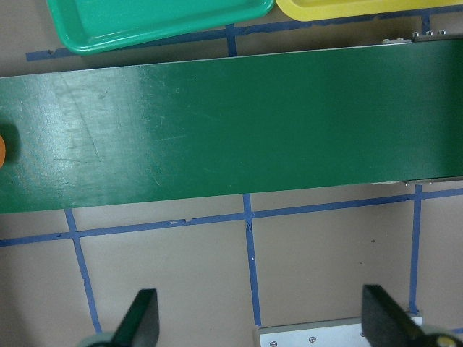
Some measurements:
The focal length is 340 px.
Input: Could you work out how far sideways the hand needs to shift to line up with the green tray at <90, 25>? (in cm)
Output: 18.1 centimeters left
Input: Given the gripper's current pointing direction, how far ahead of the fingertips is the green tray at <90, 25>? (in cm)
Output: 26.0 centimeters
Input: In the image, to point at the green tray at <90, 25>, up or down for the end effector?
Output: up
